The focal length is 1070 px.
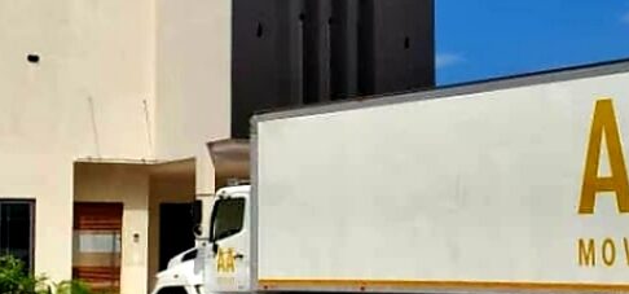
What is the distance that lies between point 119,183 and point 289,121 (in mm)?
8182

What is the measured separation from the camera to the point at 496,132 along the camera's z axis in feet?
35.3

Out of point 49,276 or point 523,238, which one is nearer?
point 523,238

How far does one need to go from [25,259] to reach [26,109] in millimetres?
2613

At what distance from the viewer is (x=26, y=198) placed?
742 inches

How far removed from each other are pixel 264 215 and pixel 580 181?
14.8 ft

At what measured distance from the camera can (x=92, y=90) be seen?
19.4m

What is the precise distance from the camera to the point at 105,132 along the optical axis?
19.5 metres

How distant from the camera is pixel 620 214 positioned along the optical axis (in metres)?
9.62

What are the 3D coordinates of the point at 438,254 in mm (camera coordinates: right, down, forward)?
(1315, 1141, 11266)

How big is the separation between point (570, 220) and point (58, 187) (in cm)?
1138

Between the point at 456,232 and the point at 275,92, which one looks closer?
the point at 456,232

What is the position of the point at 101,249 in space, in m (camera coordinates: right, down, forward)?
(-4.00, 1.93, 20.40)

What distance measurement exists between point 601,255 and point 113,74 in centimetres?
1191

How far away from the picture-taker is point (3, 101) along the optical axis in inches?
742

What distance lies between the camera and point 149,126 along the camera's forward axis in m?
19.8

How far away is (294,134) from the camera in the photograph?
12874mm

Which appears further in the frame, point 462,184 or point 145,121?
point 145,121

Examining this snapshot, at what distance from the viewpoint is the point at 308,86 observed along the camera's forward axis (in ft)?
60.9

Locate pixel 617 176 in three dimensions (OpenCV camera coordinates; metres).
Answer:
(2.79, 0.27, 9.67)

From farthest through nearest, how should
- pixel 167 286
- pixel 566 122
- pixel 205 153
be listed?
pixel 205 153, pixel 167 286, pixel 566 122

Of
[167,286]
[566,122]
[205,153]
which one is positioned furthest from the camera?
[205,153]

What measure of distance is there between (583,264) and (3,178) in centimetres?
1182
